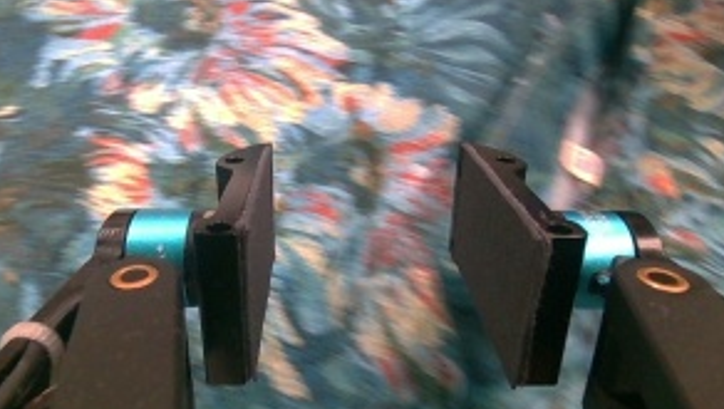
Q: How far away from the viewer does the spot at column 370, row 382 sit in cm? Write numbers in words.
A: Fourteen centimetres.
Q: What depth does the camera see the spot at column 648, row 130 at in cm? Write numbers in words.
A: Twenty-four centimetres.
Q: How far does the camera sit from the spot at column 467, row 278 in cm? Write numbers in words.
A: Twelve centimetres.
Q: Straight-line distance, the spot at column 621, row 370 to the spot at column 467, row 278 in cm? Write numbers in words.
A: Five centimetres.
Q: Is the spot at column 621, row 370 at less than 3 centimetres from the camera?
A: No.
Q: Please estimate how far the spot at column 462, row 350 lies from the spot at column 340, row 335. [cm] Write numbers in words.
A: Three centimetres.
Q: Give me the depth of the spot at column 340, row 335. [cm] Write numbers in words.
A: Fifteen centimetres.
